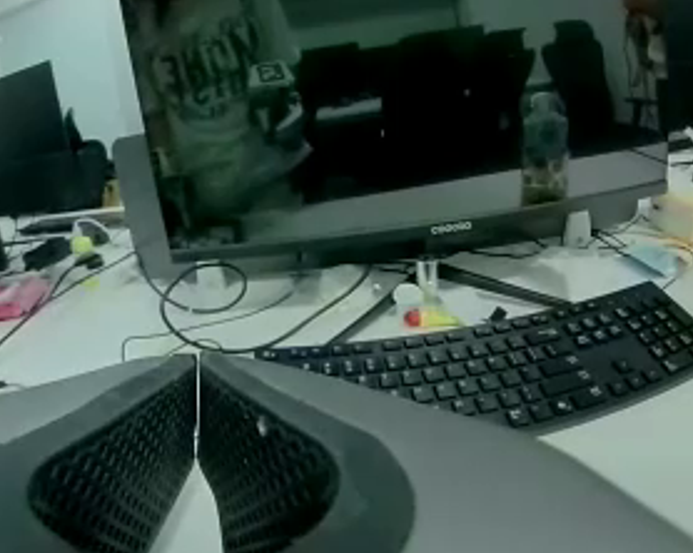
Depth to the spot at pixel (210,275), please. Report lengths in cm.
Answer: 55.1 cm.
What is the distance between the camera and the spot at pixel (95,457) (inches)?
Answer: 2.5 in.
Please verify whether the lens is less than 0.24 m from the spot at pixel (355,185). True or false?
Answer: False.
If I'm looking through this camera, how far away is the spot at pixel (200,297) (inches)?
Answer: 21.1 in.
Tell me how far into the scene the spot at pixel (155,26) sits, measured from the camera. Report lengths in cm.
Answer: 27.4 cm.
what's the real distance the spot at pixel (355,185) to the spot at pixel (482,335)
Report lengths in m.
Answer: 0.189 m.
